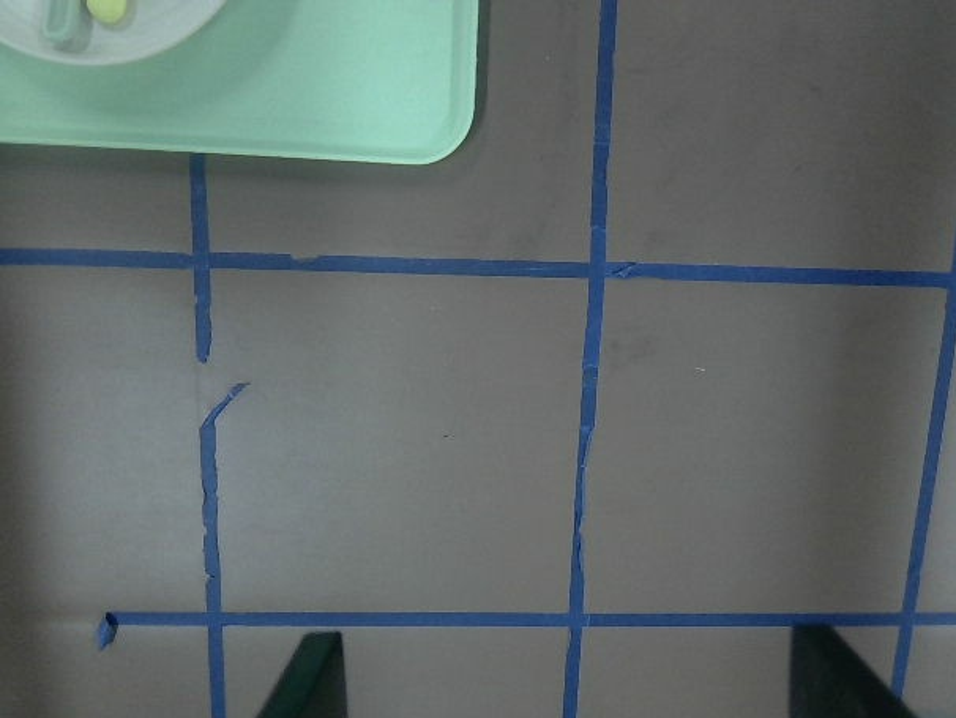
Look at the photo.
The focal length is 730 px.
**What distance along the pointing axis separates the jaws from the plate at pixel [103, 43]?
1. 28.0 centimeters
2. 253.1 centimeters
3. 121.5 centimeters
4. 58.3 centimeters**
1

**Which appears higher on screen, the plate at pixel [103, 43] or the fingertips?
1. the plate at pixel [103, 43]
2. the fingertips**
1

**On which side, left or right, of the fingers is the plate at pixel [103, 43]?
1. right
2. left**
2

